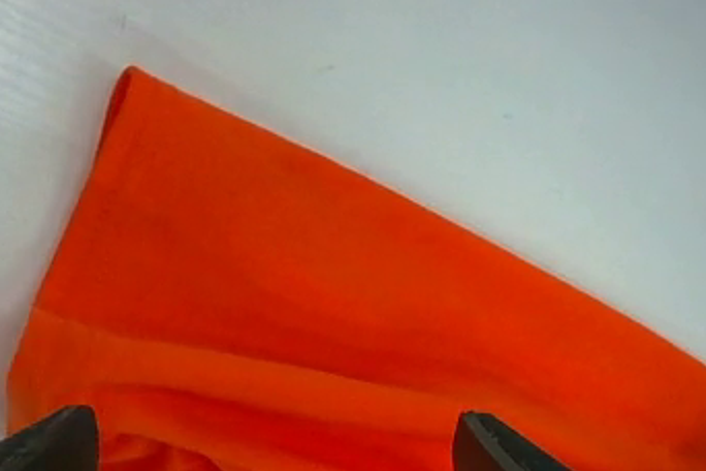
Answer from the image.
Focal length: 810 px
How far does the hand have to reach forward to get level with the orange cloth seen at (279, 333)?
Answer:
Approx. 0.10 m
